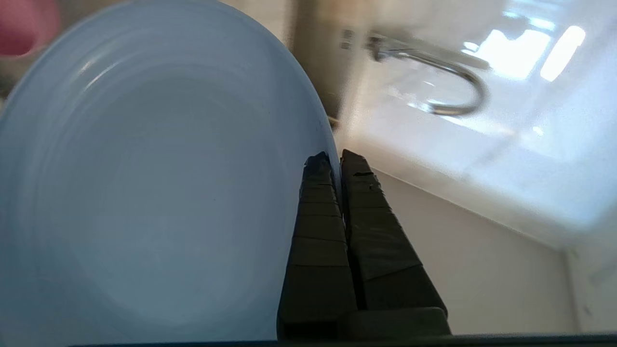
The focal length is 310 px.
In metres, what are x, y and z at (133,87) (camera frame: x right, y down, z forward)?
(-0.091, -0.047, 0.163)

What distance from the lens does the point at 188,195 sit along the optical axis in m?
0.160

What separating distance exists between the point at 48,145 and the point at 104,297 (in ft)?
0.286

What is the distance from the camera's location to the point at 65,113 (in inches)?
6.52

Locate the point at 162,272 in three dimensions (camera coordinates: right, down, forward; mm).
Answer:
(-75, 49, 161)

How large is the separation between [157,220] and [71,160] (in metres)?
0.061

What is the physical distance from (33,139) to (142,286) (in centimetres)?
9.7

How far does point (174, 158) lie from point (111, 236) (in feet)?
0.190

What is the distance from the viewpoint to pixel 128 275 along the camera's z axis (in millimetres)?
167

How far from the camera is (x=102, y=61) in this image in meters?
0.160

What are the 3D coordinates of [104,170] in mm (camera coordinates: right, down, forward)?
(-111, -4, 171)

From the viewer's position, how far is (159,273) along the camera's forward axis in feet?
0.531

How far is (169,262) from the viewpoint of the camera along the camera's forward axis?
161mm

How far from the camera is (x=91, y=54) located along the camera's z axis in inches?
6.20

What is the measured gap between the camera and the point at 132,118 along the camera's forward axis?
16.5cm

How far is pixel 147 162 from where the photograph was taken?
166 millimetres

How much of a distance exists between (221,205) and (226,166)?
0.76 inches

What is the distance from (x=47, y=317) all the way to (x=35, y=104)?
0.111m
